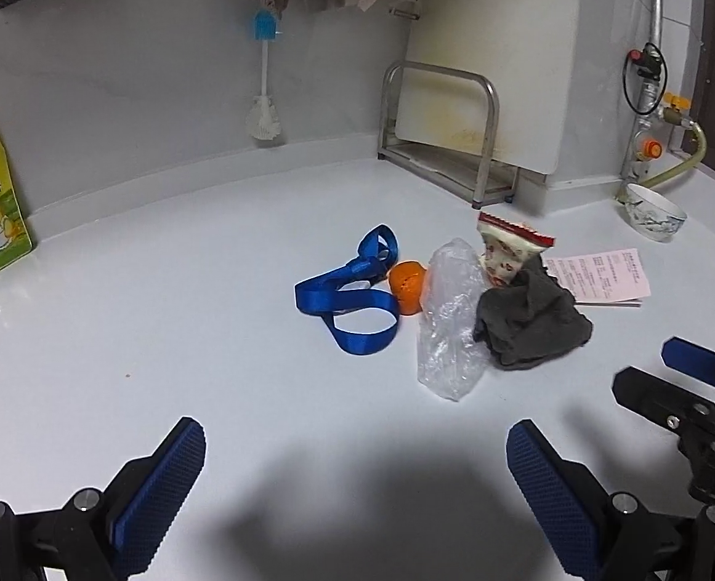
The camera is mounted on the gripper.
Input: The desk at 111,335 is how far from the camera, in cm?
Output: approx. 24.8cm
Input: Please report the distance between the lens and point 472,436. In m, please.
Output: approx. 0.201m
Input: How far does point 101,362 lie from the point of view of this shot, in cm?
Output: approx. 22.5cm
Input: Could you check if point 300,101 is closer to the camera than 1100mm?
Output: yes
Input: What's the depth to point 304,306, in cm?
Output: approx. 27.4cm
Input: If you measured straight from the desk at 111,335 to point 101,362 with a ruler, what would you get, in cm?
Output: approx. 2.9cm
